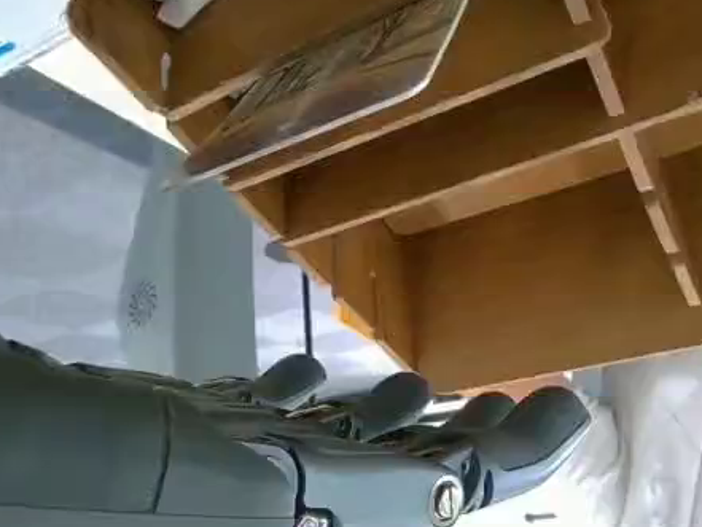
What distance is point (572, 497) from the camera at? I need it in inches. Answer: roughly 29.6 in
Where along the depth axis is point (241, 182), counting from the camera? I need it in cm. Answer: roughly 18.2 cm
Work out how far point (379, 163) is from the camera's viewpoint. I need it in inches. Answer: roughly 7.5 in
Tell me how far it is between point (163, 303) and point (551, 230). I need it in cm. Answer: roughly 116.1 cm
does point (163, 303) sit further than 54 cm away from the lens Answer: yes
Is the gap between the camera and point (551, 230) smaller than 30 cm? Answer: yes
